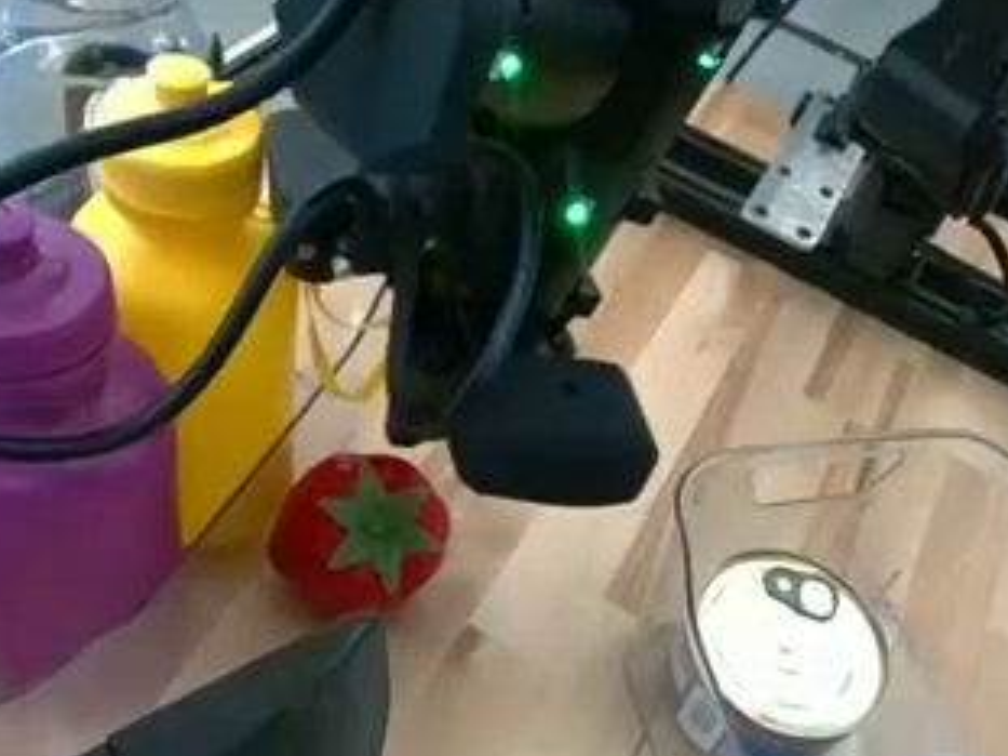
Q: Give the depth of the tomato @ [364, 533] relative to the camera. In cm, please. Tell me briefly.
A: In this image, the depth of the tomato @ [364, 533] is roughly 38.7 centimetres.
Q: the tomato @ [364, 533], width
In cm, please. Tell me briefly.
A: The width of the tomato @ [364, 533] is 6.4 centimetres.
